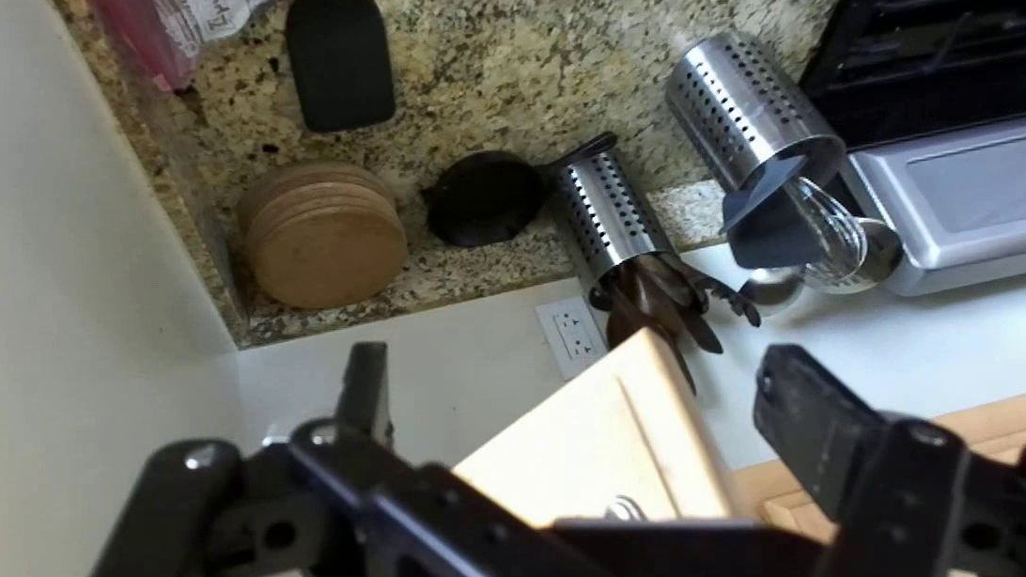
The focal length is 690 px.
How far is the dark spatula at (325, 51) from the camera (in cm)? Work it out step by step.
Real size ≈ 9.3 cm
Endpoints: (290, 57), (386, 42)
Apparent size = √((386 - 290)² + (57 - 42)²) = 97 px
Depth = focal length × real size / apparent size = 690 × 9.3 / 97 = 66.2 cm
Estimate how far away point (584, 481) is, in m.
0.166
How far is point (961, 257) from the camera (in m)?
0.778
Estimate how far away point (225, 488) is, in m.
0.102
